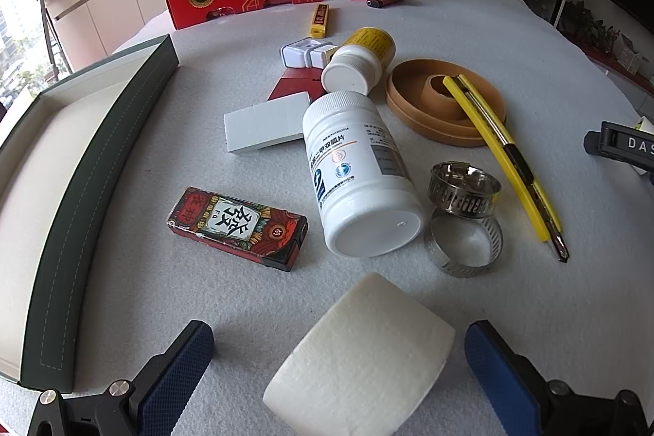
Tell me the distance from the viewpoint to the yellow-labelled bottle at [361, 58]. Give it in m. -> 0.157 m.
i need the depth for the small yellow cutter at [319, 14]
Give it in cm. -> 25.2 cm.
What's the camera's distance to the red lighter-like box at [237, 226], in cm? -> 12.3 cm.
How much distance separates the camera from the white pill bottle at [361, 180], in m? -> 0.099 m.
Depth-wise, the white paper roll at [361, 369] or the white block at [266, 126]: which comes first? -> The white paper roll.
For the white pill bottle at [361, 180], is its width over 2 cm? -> Yes.
